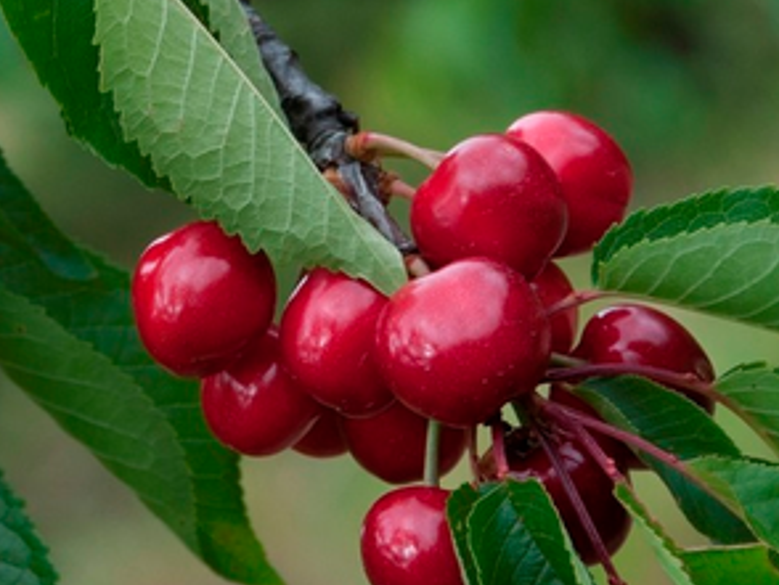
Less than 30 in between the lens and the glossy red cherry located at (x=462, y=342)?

yes

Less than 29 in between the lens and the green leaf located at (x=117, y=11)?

yes

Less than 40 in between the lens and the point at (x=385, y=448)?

yes

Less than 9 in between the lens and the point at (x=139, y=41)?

no

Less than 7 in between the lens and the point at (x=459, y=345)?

no

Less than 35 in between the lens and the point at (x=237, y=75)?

yes

